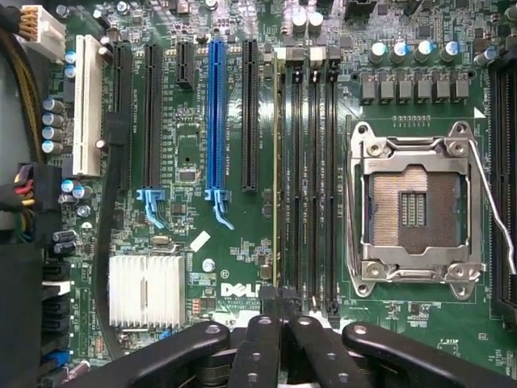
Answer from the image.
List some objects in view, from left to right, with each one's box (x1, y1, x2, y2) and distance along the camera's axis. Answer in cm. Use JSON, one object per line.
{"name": "silver capacitor", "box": [41, 140, 63, 154], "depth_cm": 20.0}
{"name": "silver capacitor", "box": [42, 126, 65, 141], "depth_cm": 20.0}
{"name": "silver capacitor", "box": [42, 112, 64, 128], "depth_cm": 20.0}
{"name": "silver capacitor", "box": [43, 98, 65, 114], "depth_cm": 20.1}
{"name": "green motherboard", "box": [48, 0, 517, 378], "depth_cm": 19.4}
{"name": "white expansion slot", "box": [73, 35, 103, 176], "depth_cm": 19.1}
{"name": "black flat cable", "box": [92, 112, 131, 360], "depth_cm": 18.1}
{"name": "black expansion slot", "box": [112, 44, 133, 191], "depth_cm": 19.9}
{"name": "black expansion slot", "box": [142, 44, 163, 188], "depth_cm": 19.3}
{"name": "black expansion slot", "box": [176, 42, 195, 90], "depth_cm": 19.1}
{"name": "blue expansion slot", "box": [205, 39, 234, 230], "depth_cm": 19.2}
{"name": "black RAM slot", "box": [242, 40, 258, 192], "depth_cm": 19.1}
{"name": "black expansion slot", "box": [290, 67, 304, 296], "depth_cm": 19.2}
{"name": "black expansion slot", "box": [307, 71, 322, 297], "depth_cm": 19.1}
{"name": "silver capacitor", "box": [308, 12, 323, 35], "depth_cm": 18.7}
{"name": "silver capacitor", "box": [368, 42, 387, 64], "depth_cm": 18.3}
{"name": "silver capacitor", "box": [413, 40, 433, 63], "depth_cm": 18.1}
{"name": "silver capacitor", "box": [440, 41, 460, 62], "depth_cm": 17.9}
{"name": "silver capacitor", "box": [473, 47, 497, 66], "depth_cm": 17.9}
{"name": "black expansion slot", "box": [490, 46, 517, 324], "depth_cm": 17.9}

